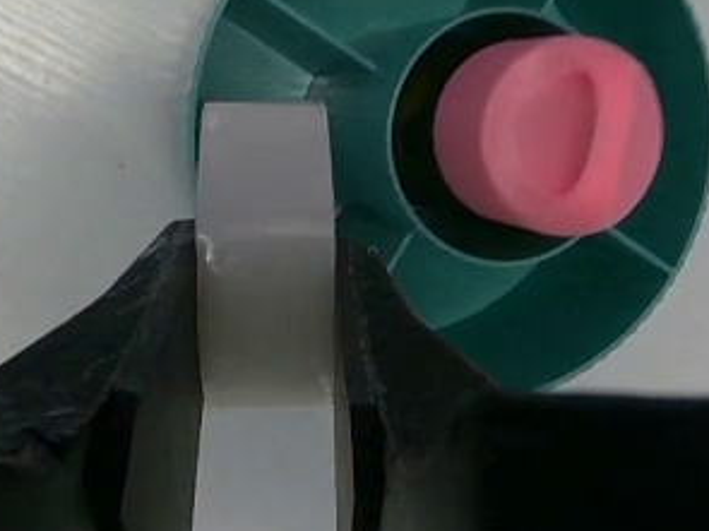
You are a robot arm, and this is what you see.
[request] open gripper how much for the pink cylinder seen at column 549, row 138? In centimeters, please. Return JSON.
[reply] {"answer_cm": 4.9}
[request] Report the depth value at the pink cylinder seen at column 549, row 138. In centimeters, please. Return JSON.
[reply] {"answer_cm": 19.6}
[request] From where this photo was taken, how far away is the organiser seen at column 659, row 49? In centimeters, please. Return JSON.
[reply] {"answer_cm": 27.7}
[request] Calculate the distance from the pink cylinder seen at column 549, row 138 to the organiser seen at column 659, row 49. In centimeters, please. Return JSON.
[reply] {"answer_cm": 10.1}
